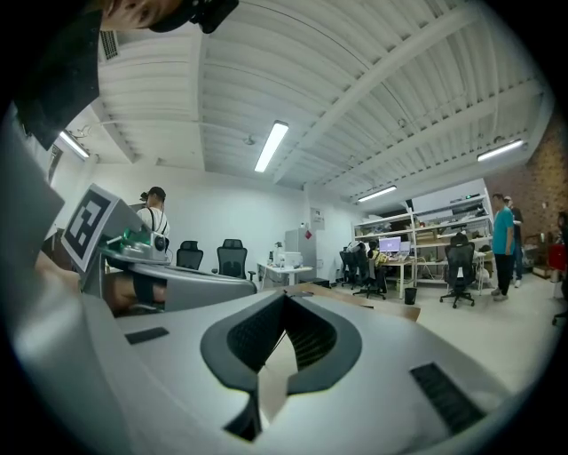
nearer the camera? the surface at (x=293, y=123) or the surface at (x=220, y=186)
The surface at (x=293, y=123)
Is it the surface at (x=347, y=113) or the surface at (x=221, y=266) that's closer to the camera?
The surface at (x=347, y=113)
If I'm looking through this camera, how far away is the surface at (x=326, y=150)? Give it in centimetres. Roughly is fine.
~228 centimetres
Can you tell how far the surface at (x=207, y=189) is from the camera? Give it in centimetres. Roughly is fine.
~257 centimetres
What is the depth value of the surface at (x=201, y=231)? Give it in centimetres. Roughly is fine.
~241 centimetres
